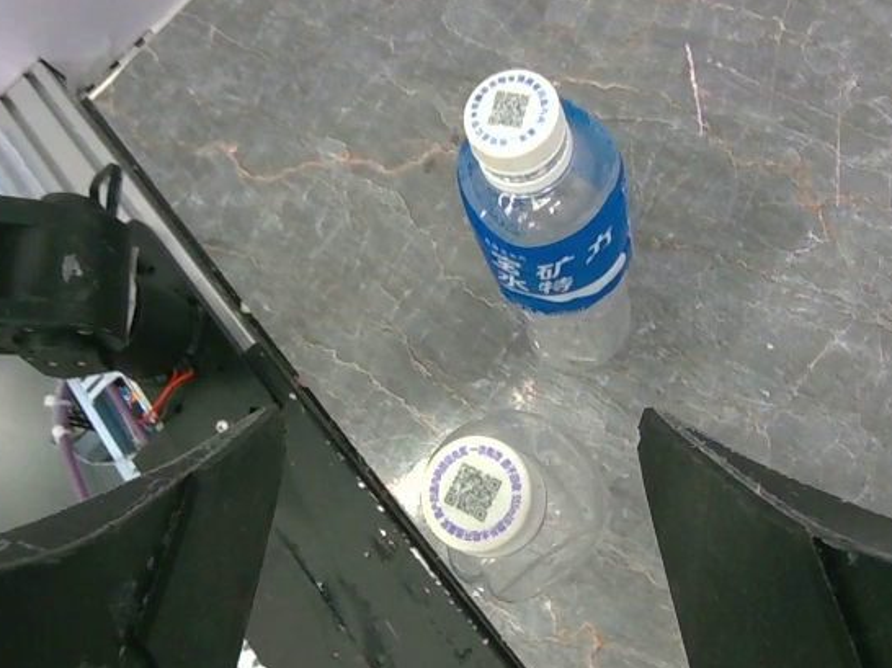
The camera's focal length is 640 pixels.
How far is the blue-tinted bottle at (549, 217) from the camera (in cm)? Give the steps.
True span ≈ 5.5 cm
Endpoints: (480, 247), (626, 185)
Span in pixels = sqrt((626 - 480)^2 + (247 - 185)^2) = 159 px
Distance = focal length * true span / span in pixels = 640 * 5.5 / 159 = 22.1 cm
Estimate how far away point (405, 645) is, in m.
0.36
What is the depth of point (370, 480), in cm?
39.6
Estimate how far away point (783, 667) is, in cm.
8.2
